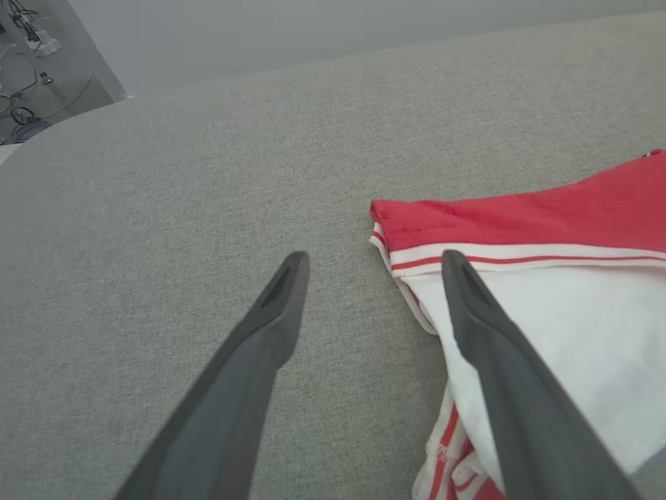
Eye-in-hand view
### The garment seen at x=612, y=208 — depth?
0.181m

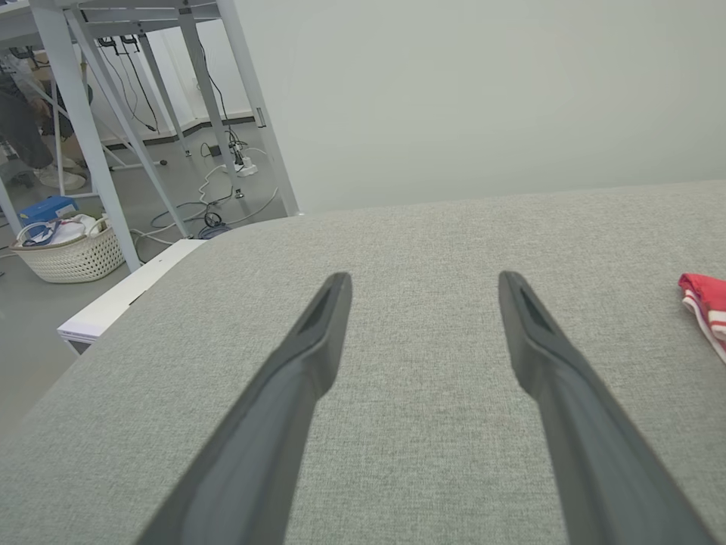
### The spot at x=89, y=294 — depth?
1.231m

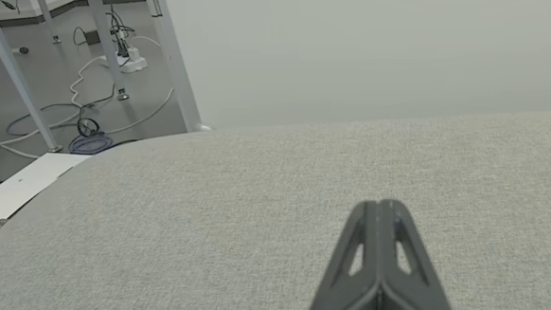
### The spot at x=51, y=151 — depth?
1.417m

